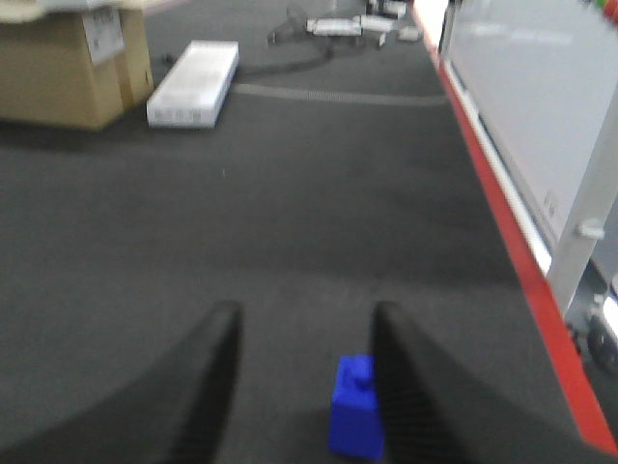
Q: What distance is point <189, 347> from the camera at in metres?
A: Approximately 0.10 m.
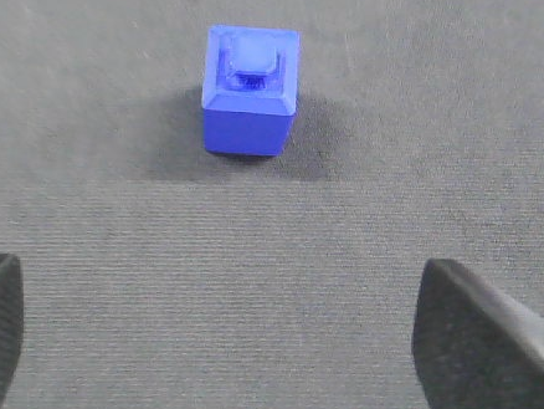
Q: What distance is point <267, 399> from the camera at in metres?
A: Approximately 0.33 m.
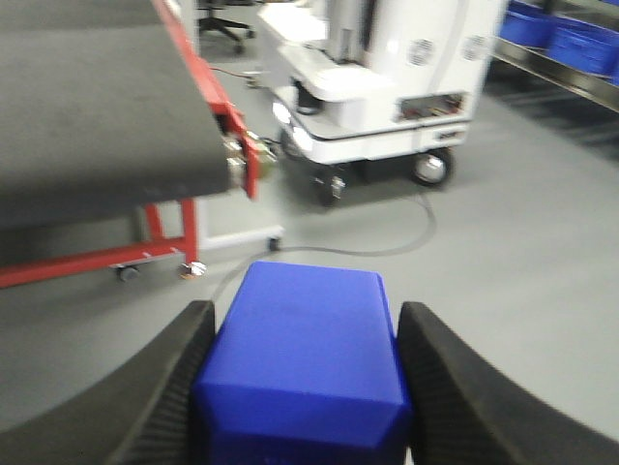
Q: What distance is point <437, 138> from the camera at in metres?
A: Approximately 1.98 m.
